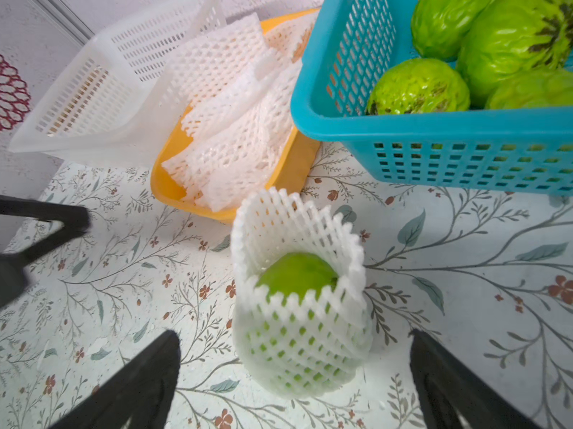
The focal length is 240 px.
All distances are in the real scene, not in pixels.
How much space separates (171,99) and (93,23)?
0.58 metres

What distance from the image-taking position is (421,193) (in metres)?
0.20

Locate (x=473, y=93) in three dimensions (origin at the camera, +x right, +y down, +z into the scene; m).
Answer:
(0.146, -0.087, 0.178)

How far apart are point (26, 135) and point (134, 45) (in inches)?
9.11

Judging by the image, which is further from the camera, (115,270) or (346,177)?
(115,270)

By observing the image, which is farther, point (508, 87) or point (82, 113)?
point (82, 113)

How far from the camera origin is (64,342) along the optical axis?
0.31 meters

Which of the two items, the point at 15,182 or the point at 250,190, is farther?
the point at 15,182

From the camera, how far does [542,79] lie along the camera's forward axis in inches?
5.26

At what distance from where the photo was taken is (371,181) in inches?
8.86

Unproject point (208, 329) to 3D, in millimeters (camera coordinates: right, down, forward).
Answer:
(-74, 103, 236)

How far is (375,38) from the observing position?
22.7 centimetres

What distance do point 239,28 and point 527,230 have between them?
281 millimetres

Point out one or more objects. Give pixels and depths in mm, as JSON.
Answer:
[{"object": "teal basket", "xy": [476, 126], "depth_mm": 97}]

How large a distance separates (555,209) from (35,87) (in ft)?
2.99

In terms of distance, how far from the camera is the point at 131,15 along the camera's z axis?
0.42 metres

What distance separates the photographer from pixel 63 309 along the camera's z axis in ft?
1.12

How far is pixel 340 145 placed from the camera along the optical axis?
10.10 inches
